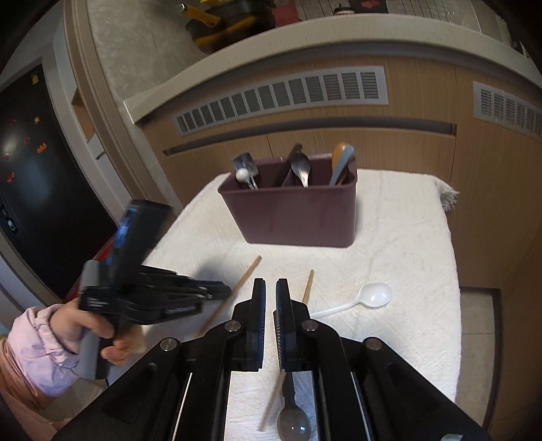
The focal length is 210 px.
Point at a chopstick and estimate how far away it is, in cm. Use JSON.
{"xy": [245, 276], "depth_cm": 29.8}
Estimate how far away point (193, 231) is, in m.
0.419
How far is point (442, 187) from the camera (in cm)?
32.9
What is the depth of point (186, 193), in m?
0.789
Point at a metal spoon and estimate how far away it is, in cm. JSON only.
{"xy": [300, 163], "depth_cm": 28.7}
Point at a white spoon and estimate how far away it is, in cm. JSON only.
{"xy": [373, 294], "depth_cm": 21.9}
